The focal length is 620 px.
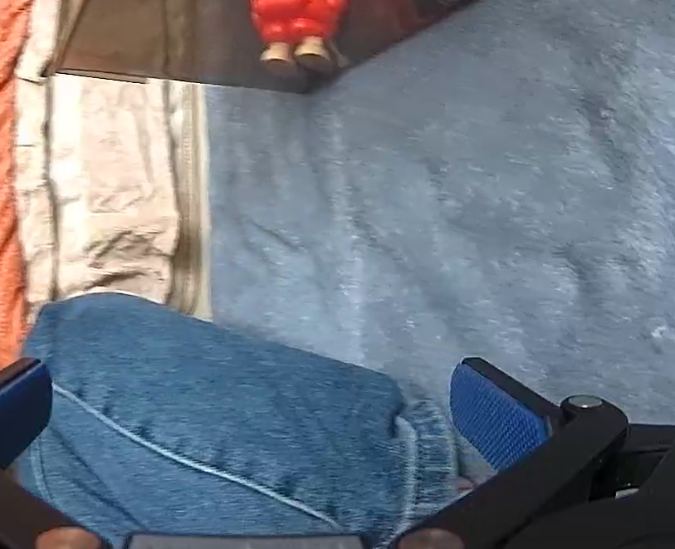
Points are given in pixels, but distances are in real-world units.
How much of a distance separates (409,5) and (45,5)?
0.661 m

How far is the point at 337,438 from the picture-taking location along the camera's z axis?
0.239 metres

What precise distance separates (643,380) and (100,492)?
0.829ft

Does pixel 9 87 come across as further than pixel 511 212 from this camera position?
Yes

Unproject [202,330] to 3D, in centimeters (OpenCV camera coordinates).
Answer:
(-7.0, 3.0, 31.8)

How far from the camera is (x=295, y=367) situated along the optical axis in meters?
0.284

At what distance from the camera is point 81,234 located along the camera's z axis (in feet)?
2.289

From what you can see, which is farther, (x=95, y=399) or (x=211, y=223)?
(x=211, y=223)

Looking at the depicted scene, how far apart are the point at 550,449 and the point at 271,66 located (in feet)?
0.864

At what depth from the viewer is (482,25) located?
22.2cm

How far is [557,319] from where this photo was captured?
19.9cm

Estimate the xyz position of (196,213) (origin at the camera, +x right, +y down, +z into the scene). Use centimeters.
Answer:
(-18.4, -7.9, 79.5)

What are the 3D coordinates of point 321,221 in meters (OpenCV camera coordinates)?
(-0.008, -0.028, 0.322)

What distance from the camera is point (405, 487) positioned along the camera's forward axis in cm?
21.0

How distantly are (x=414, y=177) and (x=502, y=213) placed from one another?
5.3 cm

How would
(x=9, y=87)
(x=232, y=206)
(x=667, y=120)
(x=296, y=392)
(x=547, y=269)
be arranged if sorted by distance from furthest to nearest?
(x=9, y=87) > (x=232, y=206) > (x=296, y=392) > (x=547, y=269) > (x=667, y=120)

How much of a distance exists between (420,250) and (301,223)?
0.098 meters

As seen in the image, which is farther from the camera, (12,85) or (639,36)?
(12,85)

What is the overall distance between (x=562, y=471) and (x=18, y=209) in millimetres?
723

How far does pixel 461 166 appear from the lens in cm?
23.7

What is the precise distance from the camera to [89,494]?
0.935 ft

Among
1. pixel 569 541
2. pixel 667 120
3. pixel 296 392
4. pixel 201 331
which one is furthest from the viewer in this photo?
pixel 201 331

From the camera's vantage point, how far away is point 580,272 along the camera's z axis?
7.53 inches
